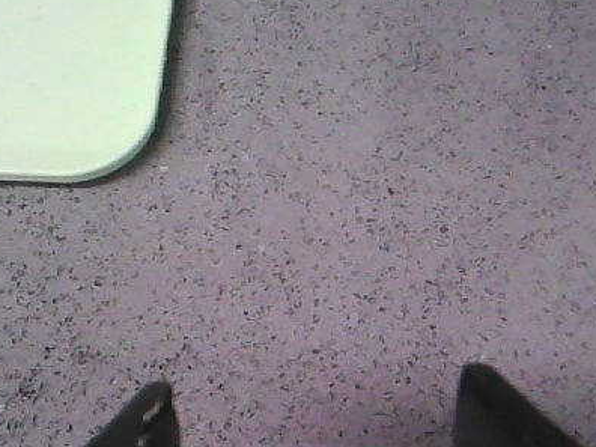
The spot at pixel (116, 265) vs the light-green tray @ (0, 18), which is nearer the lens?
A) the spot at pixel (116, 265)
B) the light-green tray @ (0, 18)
A

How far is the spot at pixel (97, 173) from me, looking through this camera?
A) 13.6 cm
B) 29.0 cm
B

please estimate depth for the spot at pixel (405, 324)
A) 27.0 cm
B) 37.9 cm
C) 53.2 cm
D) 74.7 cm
A

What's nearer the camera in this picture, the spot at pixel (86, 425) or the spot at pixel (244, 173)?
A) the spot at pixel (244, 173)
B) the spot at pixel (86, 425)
B

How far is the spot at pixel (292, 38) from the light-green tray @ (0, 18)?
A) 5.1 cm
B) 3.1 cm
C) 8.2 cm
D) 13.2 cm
D

